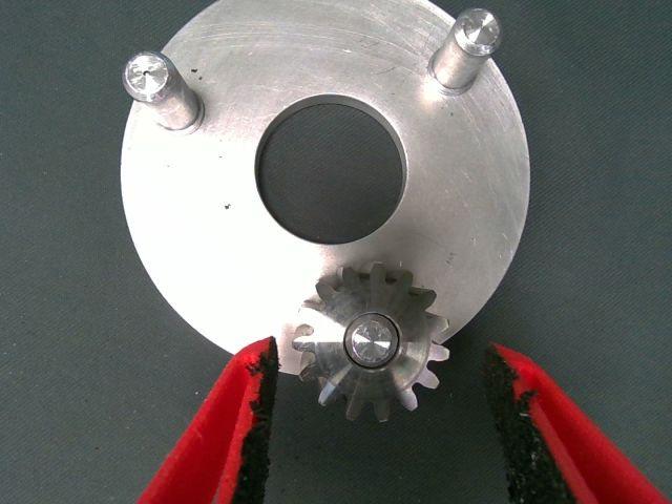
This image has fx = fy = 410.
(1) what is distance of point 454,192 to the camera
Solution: 13.8 cm.
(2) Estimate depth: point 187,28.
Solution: 13.1 cm.
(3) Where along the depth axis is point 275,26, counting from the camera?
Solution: 13.4 cm.
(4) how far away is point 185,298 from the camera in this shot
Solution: 13.0 cm.
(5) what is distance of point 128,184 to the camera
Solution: 13.0 cm.
